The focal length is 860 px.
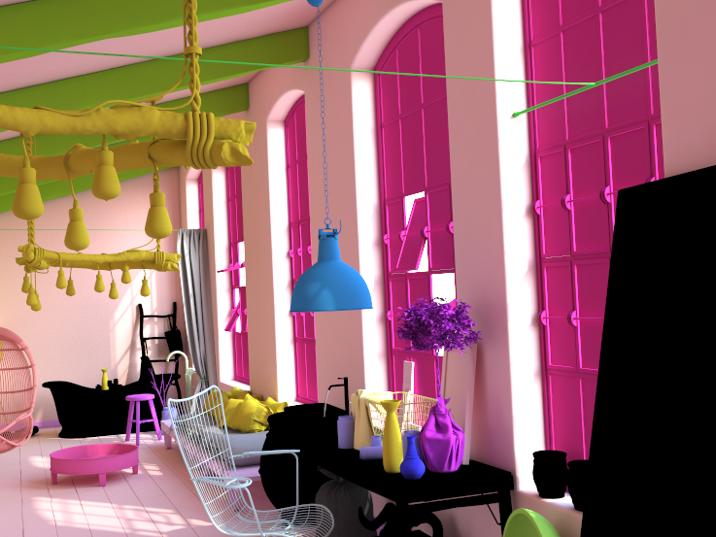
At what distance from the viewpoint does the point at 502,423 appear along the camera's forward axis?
4.75 m

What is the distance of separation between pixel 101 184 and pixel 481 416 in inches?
110

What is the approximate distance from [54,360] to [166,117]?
1031cm

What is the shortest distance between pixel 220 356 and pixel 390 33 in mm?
5952

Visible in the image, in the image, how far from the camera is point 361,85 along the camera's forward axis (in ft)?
21.8

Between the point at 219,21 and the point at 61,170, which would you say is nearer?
the point at 61,170

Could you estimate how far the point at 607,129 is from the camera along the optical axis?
4.19m

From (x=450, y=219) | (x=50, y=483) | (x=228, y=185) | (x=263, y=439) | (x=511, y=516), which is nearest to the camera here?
(x=511, y=516)

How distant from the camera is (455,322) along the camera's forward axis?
186 inches

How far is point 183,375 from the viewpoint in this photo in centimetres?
1315

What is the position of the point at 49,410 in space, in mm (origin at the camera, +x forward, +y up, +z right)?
(12387, -2072, -4509)

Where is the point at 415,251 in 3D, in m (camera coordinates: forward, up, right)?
(6.06, 0.12, 0.40)

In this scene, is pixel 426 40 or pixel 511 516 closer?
pixel 511 516

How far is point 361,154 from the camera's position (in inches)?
261

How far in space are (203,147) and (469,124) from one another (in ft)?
7.53

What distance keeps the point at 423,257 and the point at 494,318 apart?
1021cm

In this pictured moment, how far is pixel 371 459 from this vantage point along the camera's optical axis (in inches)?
202

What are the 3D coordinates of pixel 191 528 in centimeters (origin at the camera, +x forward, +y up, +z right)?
(672, -204, -130)

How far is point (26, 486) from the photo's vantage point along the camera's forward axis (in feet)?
27.6

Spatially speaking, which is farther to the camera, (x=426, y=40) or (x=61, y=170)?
(x=426, y=40)

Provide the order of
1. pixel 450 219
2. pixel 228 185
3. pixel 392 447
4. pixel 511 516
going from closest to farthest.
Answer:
pixel 511 516 → pixel 392 447 → pixel 450 219 → pixel 228 185

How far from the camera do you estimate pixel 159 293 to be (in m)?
13.1

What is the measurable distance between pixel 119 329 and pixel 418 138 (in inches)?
317
